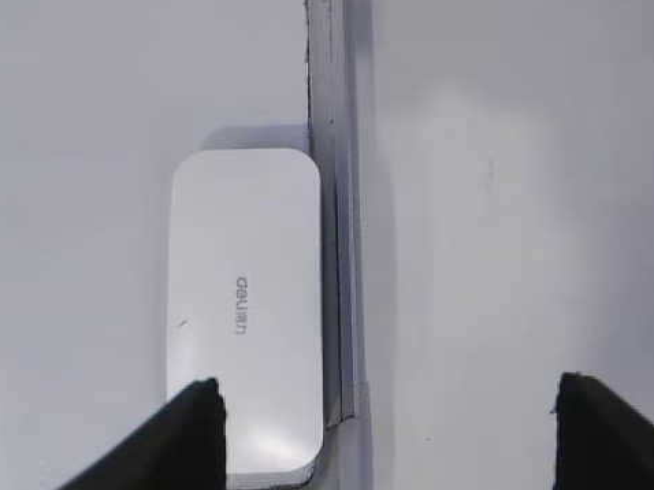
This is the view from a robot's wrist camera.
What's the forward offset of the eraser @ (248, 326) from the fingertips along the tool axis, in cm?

13.6

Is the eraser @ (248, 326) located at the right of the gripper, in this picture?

no

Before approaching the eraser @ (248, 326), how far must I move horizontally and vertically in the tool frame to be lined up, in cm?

left by 5.2, then down by 5.4

